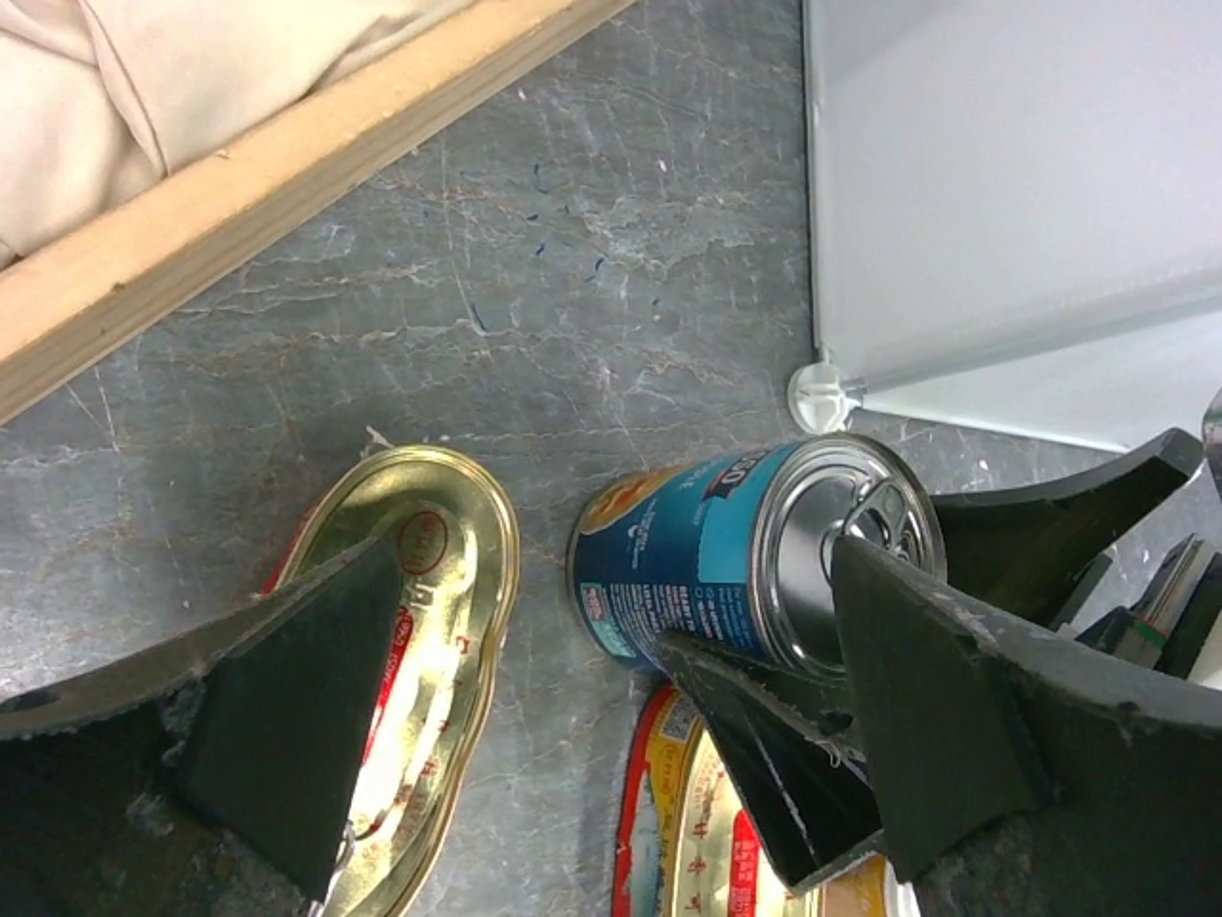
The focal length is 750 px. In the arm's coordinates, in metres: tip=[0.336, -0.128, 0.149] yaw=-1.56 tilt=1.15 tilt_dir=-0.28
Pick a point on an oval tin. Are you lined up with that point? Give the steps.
Oval tin: at (426, 497)
Where the gripper would land if it went straight down: (445, 571)
Error right in the image ≈ -0.008 m
Error up in the image ≈ 0.022 m
Image right, in the arm's axes = (cos(yaw), sin(yaw)) = (cos(-1.56), sin(-1.56)) = (0.011, -1.000)
Image up, in the arm's axes = (-sin(yaw), cos(yaw)) = (1.000, 0.011)
Move = error right · image right + error up · image up = -0.008 · (0.011, -1.000) + 0.022 · (1.000, 0.011) = (0.022, 0.008) m
Goal = tip + move = (0.336, -0.128) + (0.022, 0.008) = (0.358, -0.120) m
Distance to move = √(0.022² + 0.008²) = 0.023 m
Lined up (within 0.02 m)? 0.023 ≥ 0.02, so no
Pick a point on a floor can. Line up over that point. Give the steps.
Floor can: at (711, 549)
Where the gripper would land if it went straight down: (445, 571)
Error right in the image ≈ 0.064 m
Error up in the image ≈ 0.005 m
Image right, in the arm's axes = (cos(yaw), sin(yaw)) = (cos(-1.56), sin(-1.56)) = (0.011, -1.000)
Image up, in the arm's axes = (-sin(yaw), cos(yaw)) = (1.000, 0.011)
Move = error right · image right + error up · image up = 0.064 · (0.011, -1.000) + 0.005 · (1.000, 0.011) = (0.006, -0.064) m
Goal = tip + move = (0.336, -0.128) + (0.006, -0.064) = (0.342, -0.192) m
Distance to move = √(0.006² + (-0.064)²) = 0.064 m
Lined up already (within 0.02 m)? 0.064 ≥ 0.02, so no
